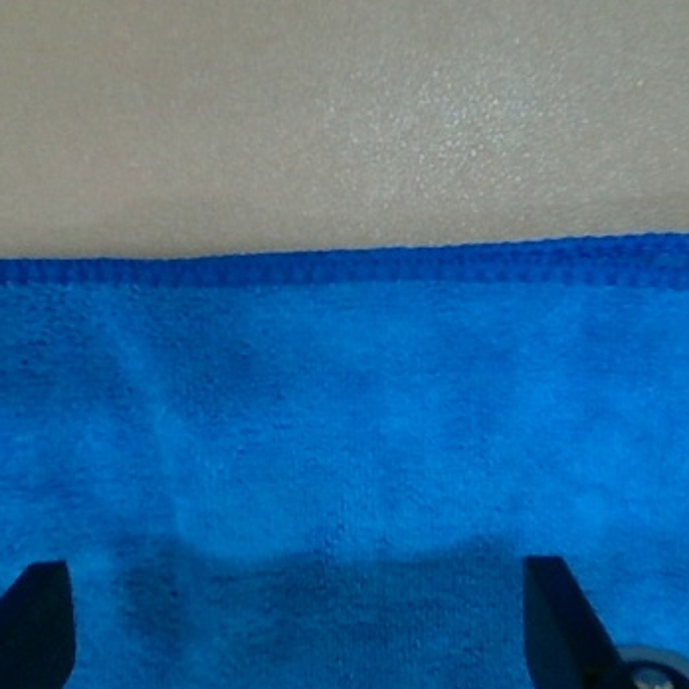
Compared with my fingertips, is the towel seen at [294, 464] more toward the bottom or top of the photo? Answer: top
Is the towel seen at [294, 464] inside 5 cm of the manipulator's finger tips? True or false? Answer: true
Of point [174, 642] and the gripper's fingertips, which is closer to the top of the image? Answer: the gripper's fingertips
